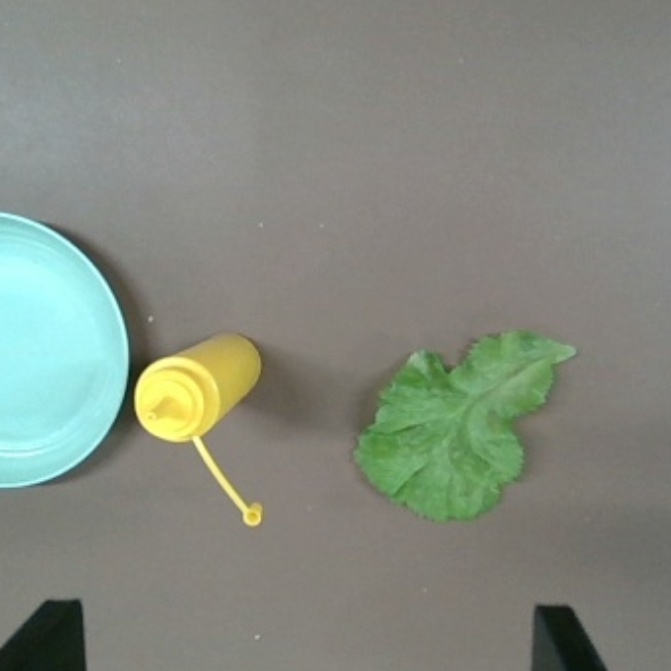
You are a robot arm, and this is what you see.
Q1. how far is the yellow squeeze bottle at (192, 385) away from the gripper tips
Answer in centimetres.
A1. The gap is 26.0 cm.

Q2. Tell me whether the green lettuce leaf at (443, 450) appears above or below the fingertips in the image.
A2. In the image, the green lettuce leaf at (443, 450) is above the fingertips.

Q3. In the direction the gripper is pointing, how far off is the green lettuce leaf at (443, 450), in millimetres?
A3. The green lettuce leaf at (443, 450): 380 mm.

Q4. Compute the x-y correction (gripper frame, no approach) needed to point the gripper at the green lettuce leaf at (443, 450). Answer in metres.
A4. Shift 0.069 m right and 0.061 m down.

